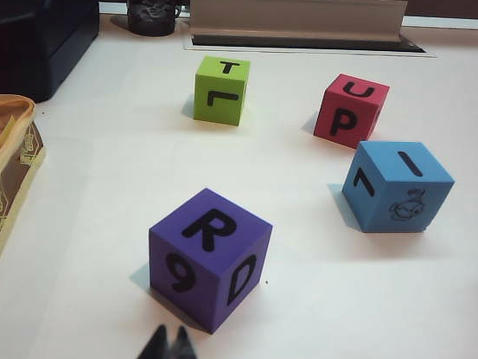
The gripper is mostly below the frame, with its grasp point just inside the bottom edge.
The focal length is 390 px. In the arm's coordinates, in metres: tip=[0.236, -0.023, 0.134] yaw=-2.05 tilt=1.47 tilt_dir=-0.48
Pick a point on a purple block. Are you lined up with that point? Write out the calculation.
Purple block: at (209, 257)
Where the gripper would land if lowered straight down: below the picture
Offset right in the picture ≈ 0.011 m
Offset up in the picture ≈ 0.088 m
Picture right, in the arm's axes = (cos(yaw), sin(yaw)) = (cos(-2.05), sin(-2.05)) = (-0.461, -0.887)
Picture up, in the arm's axes = (-sin(yaw), cos(yaw)) = (0.887, -0.461)
Move = offset right * picture right + offset up * picture up = 0.011 * (-0.461, -0.887) + 0.088 * (0.887, -0.461) = (0.073, -0.050) m
New position = tip + move = (0.236, -0.023) + (0.073, -0.050) = (0.309, -0.073) m
Length of the move = sqrt(0.073^2 + (-0.050)^2) = 0.088 m
Lined up (within 0.02 m)? 0.088 >= 0.02, so no
